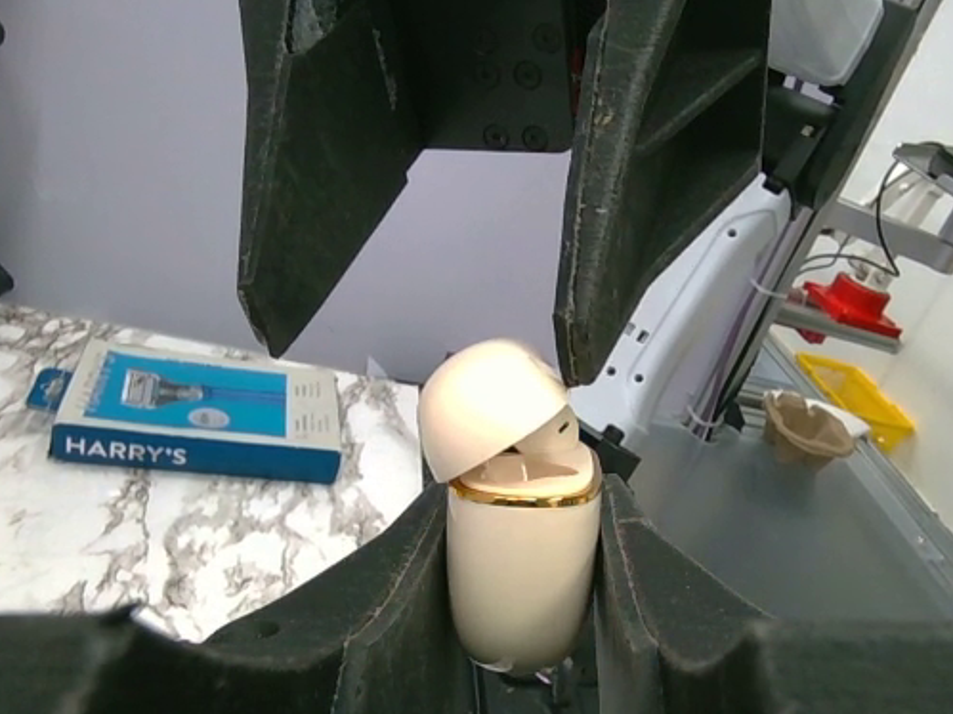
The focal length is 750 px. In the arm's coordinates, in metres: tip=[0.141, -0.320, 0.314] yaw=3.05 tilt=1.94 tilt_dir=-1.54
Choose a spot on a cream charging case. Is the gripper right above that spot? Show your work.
Cream charging case: at (499, 422)
Spot straight below the gripper: (528, 492)
Offset right in the image ~ -0.012 m
Offset up in the image ~ -0.021 m (measured parallel to the ground, though from here the point appears above the landing spot)
Image right, in the arm's axes = (cos(yaw), sin(yaw)) = (cos(3.05), sin(3.05)) = (-0.996, 0.091)
Image up, in the arm's axes = (-sin(yaw), cos(yaw)) = (-0.091, -0.996)
Move = offset right * image right + offset up * image up = -0.012 * (-0.996, 0.091) + (-0.021) * (-0.091, -0.996) = (0.014, 0.020) m
Goal = tip + move = (0.141, -0.320) + (0.014, 0.020) = (0.155, -0.300) m
Distance to move = sqrt(0.014**2 + 0.020**2) = 0.024 m
Lined up (within 0.02 m)? 0.024 >= 0.02, so no
